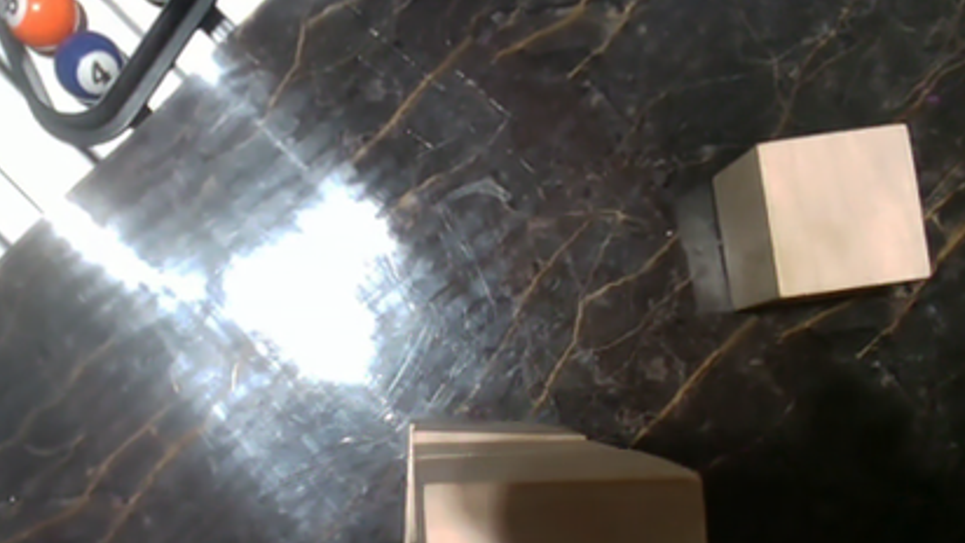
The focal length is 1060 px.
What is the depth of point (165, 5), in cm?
38.5
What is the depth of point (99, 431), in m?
0.393
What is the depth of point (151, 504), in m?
0.391
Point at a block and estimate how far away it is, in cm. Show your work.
Location: (816, 195)
Endpoints: (807, 136), (832, 290)
Span in the image = sqrt((832 - 807)**2 + (290 - 136)**2) = 156 px
Real span ~ 5.1 cm
Depth = focal length * real span / span in the image = 1060 * 5.1 / 156 = 34.7 cm
